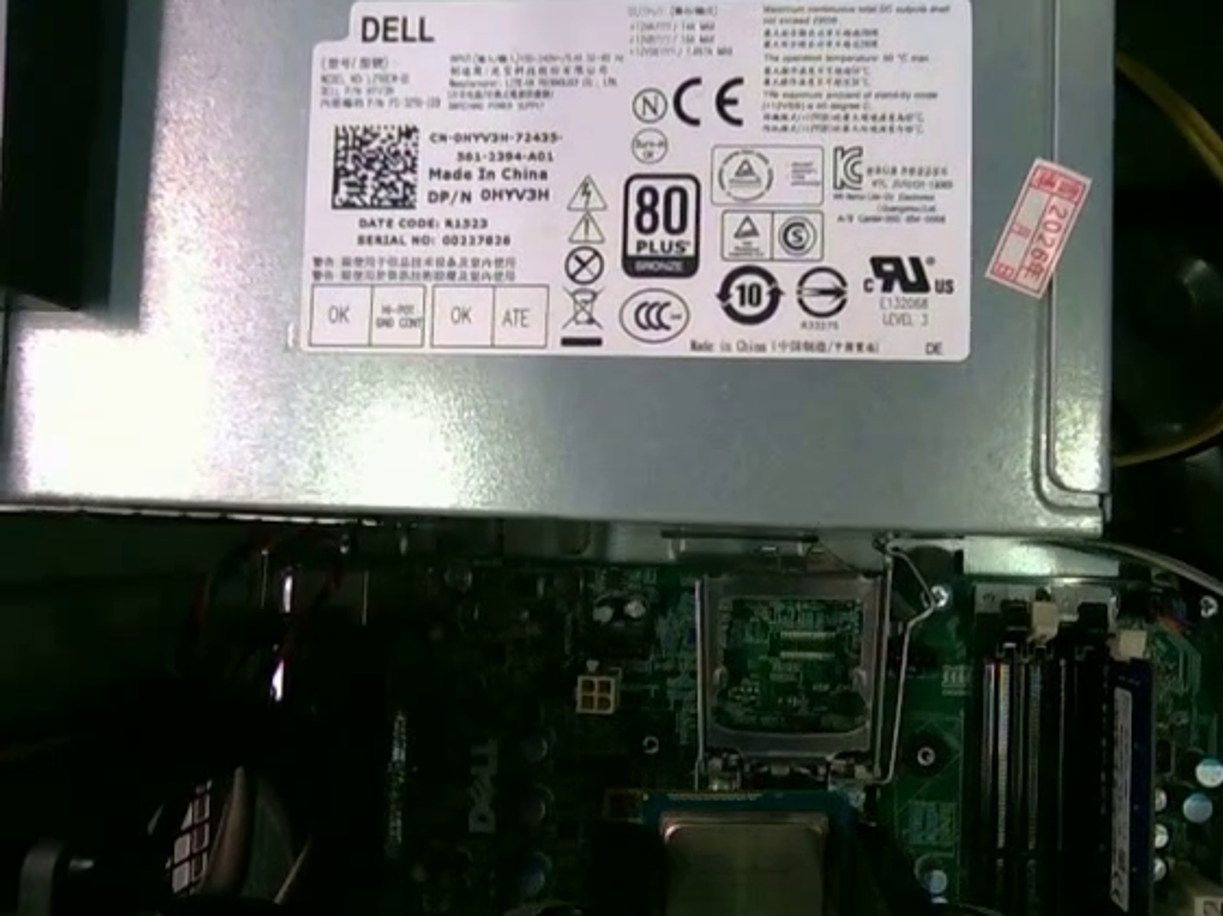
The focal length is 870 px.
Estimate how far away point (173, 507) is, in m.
0.10
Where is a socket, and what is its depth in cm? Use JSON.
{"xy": [790, 659], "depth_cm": 23.8}
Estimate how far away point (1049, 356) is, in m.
0.10
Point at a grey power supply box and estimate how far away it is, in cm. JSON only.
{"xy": [546, 240], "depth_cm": 10.0}
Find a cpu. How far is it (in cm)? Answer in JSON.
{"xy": [746, 904], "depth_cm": 14.8}
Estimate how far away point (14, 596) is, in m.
0.13
